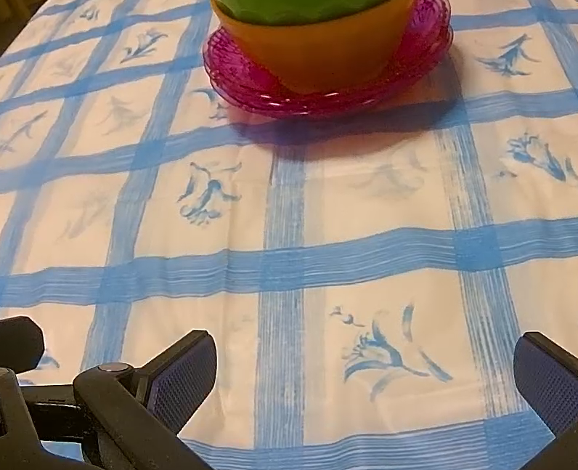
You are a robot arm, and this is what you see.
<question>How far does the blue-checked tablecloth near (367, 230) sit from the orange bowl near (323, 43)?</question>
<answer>11.8 centimetres</answer>
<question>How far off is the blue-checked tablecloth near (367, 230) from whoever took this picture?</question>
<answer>31.5 centimetres</answer>
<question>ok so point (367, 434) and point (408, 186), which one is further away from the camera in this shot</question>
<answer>point (408, 186)</answer>
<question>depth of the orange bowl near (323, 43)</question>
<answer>32.2 centimetres</answer>
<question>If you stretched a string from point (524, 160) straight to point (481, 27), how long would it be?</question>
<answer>16.9 centimetres</answer>
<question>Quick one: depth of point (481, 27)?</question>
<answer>42.2 centimetres</answer>
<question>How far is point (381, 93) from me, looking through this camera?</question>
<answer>34.0 centimetres</answer>
